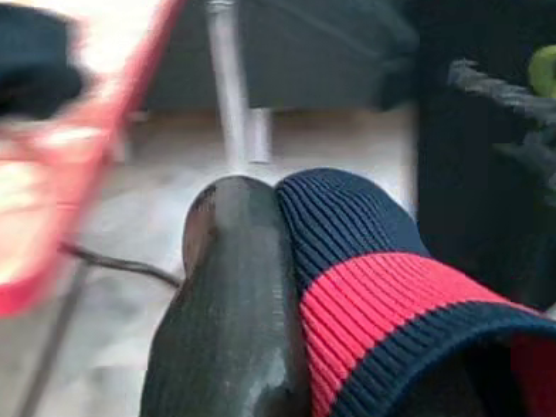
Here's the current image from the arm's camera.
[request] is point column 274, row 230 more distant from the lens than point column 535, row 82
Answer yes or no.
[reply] No.
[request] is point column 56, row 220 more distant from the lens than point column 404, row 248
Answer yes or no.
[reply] Yes.
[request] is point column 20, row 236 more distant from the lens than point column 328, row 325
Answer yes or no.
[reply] Yes.
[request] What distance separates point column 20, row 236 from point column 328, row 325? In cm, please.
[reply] About 23.9 centimeters apart.
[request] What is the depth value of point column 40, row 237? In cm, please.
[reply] About 26.6 centimeters from the camera.
